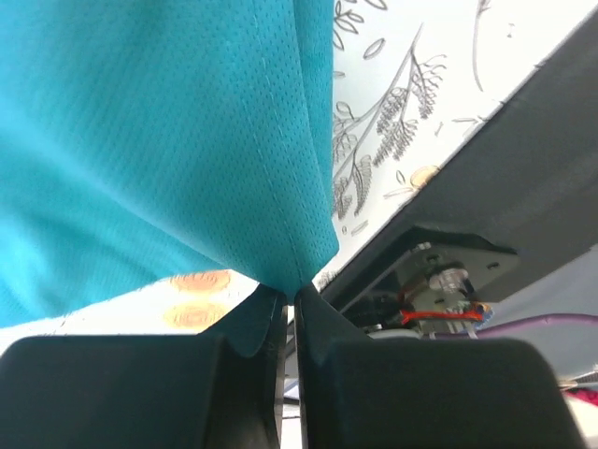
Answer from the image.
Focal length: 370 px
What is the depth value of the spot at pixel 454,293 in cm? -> 21.4
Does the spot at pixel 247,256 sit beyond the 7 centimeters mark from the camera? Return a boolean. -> true
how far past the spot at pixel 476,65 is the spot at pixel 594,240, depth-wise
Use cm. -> 9.1
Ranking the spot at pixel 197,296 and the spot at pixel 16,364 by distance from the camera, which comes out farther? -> spot at pixel 197,296
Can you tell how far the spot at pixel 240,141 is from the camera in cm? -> 9.4
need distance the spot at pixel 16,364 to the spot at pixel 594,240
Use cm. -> 23.8
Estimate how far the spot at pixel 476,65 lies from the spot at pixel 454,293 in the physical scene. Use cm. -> 15.1
